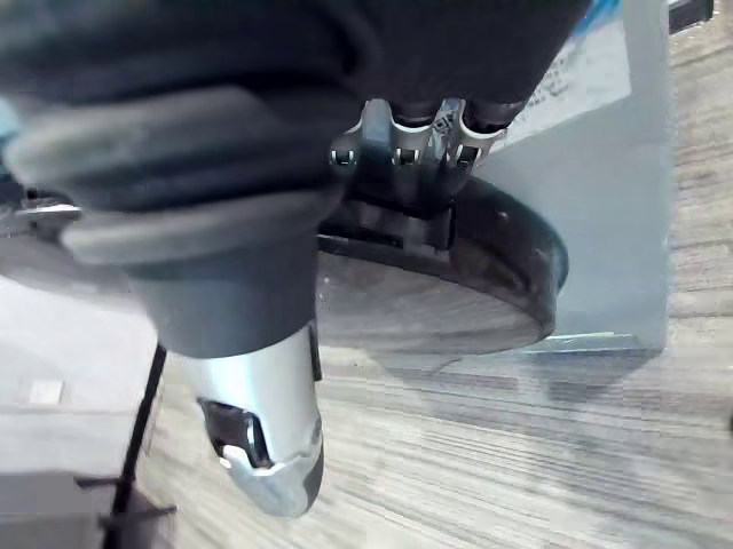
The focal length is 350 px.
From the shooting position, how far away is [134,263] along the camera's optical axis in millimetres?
67

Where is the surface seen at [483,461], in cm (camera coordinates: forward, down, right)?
(58.7, 29.3, 21.4)

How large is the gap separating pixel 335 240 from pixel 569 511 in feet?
1.868

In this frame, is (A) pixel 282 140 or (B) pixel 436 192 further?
(B) pixel 436 192

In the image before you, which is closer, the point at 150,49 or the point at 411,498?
the point at 150,49

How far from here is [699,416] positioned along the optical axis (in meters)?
0.427

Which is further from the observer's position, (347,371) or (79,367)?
(79,367)

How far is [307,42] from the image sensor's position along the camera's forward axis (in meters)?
0.053

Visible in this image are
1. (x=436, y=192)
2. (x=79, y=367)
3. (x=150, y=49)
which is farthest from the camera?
(x=79, y=367)

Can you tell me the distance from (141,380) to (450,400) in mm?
1351

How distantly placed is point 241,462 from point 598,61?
0.623ft

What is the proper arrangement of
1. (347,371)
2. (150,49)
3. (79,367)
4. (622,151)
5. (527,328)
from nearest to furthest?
(150,49), (622,151), (527,328), (347,371), (79,367)

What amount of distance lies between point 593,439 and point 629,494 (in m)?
0.073

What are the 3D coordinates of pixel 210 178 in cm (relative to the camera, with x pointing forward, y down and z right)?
(6.1, -1.9, -2.6)

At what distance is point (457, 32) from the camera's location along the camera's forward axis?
0.057 meters

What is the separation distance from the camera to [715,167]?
0.472 meters

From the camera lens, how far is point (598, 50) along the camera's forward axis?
125 millimetres

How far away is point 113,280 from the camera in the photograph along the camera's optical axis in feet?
0.911

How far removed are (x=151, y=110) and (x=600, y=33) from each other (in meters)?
0.148

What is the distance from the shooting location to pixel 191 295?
74mm

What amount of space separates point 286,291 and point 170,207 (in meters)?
0.029

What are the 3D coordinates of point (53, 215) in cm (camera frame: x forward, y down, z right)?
(17.7, -3.8, -15.6)

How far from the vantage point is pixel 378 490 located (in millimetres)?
708
